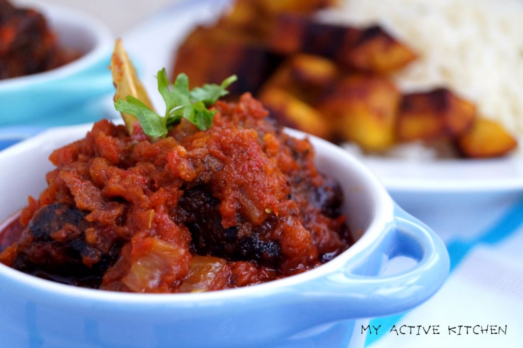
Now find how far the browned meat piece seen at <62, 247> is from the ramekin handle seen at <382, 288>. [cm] 7.9
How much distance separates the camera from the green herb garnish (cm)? 24.5
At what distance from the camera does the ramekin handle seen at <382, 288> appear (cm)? 20.5
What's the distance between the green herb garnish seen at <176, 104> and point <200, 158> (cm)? 2.4
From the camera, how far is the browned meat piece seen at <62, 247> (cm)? 22.3
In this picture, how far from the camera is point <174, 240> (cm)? 21.9
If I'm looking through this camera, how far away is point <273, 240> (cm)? 22.9
